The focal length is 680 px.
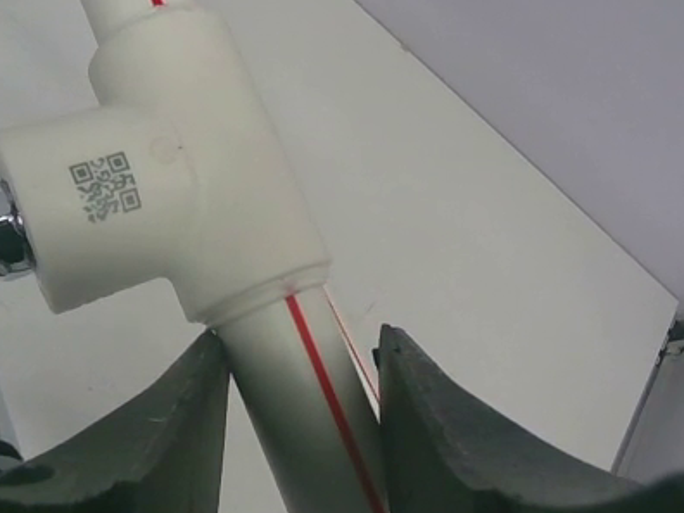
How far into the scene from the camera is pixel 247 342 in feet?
0.446

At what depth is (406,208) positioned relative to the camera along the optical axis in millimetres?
639

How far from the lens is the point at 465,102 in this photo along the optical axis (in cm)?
70.9

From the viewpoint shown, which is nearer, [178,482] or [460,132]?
[178,482]

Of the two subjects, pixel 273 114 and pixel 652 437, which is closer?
pixel 273 114

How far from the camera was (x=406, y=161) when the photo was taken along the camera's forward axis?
2.146 ft

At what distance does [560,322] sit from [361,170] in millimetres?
251

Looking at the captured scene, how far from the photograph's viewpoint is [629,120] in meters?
0.625

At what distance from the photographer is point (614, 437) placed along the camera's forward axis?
666 mm

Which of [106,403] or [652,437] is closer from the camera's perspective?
[106,403]

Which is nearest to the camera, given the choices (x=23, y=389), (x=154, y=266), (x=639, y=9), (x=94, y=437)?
(x=94, y=437)

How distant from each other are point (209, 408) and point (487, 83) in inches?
24.63

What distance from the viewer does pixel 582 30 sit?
1.918ft

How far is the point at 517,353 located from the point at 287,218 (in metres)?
0.547

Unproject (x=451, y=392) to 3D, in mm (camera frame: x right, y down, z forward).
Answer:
(17, 21, 106)

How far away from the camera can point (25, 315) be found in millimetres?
469

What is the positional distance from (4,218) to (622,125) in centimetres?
61.2

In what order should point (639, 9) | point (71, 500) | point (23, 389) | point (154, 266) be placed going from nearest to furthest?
point (71, 500)
point (154, 266)
point (23, 389)
point (639, 9)

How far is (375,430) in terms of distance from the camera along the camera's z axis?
13.8cm

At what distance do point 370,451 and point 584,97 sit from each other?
576mm

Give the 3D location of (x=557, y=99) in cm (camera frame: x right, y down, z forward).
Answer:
(20.4, -14.9, 65.1)

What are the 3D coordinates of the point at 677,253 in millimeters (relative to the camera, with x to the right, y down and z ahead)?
(348, -3, 712)

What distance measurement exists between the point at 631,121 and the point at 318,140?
285 mm
